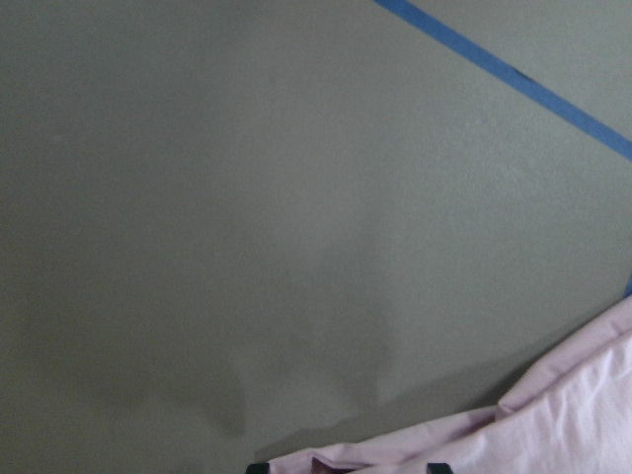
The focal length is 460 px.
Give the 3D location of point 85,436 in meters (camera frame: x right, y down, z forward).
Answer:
(-0.088, 0.075, 0.174)

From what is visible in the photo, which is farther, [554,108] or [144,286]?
[554,108]

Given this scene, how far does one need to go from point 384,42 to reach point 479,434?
0.602ft

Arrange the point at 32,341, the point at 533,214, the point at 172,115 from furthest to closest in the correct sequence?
the point at 533,214 > the point at 172,115 > the point at 32,341

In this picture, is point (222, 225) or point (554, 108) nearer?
point (222, 225)

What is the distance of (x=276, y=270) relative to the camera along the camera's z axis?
195 mm

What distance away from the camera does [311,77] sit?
21.0 cm

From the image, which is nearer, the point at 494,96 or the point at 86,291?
the point at 86,291

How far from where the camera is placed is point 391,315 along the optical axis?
0.20 metres

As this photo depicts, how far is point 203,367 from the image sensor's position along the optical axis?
0.18m

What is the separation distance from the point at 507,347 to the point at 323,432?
91 mm

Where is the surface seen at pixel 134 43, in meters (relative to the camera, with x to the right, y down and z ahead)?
(-0.078, -0.084, 0.198)

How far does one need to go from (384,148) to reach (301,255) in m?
0.06

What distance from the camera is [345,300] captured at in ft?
0.65

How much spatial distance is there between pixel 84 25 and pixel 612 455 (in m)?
0.30

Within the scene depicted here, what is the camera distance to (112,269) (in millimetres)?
184

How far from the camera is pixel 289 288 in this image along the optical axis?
0.640 feet

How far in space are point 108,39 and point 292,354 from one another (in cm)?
15.5

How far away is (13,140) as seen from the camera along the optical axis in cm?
18.4

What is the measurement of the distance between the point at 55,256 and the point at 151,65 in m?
0.09

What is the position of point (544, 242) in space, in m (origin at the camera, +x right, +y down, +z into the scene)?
(0.109, 0.001, 0.219)

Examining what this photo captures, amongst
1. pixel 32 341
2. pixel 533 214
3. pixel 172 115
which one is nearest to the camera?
pixel 32 341

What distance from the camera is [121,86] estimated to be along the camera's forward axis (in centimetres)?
19.5
